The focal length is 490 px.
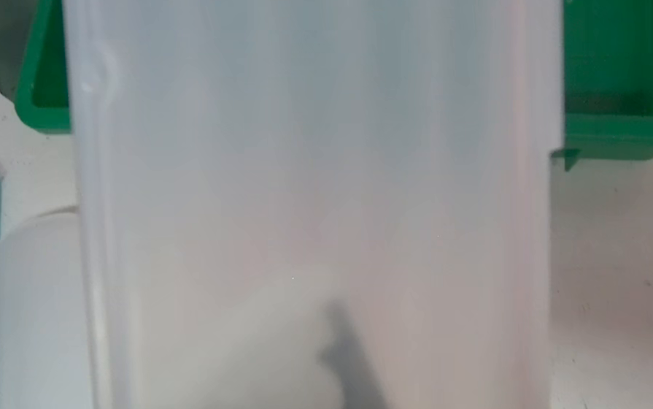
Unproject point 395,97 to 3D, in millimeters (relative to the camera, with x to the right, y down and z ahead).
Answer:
(11, -16, 81)

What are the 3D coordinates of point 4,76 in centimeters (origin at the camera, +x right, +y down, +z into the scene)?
(-22.0, -8.1, 35.0)

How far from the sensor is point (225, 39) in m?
0.080

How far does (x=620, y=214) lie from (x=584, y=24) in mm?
111

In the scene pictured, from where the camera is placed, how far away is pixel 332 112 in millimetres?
80

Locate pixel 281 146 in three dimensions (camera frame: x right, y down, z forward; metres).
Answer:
(-0.007, -0.008, 0.080)

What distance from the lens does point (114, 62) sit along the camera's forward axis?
0.080 m

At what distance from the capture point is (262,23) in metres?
0.081

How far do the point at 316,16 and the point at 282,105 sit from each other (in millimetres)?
14

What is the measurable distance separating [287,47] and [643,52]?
0.939 feet

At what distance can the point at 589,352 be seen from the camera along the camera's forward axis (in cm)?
25.5

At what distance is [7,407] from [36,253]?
0.302 feet

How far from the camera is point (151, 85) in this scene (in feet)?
0.263

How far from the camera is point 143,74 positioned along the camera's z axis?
3.15 inches

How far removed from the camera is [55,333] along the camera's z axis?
316mm

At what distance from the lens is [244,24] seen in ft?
0.264

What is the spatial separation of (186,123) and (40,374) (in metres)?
0.301
